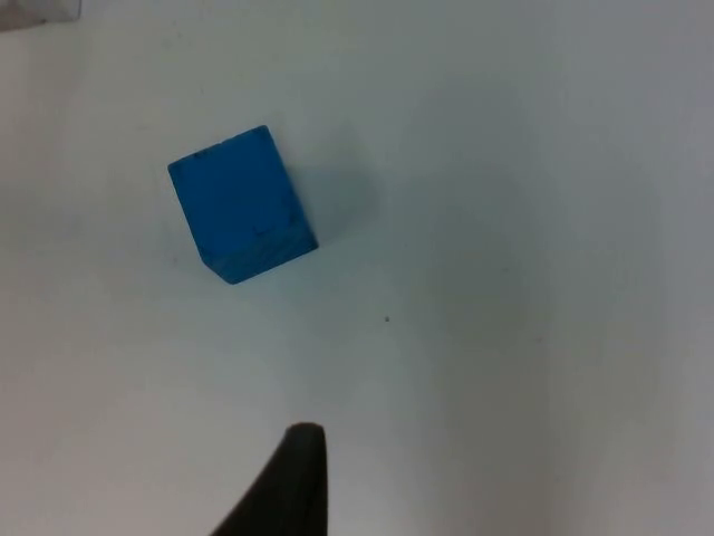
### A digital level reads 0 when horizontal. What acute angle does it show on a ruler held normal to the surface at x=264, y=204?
About 88 degrees

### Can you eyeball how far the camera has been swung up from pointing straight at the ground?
About 16 degrees

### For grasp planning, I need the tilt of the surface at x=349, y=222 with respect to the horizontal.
About 0 degrees

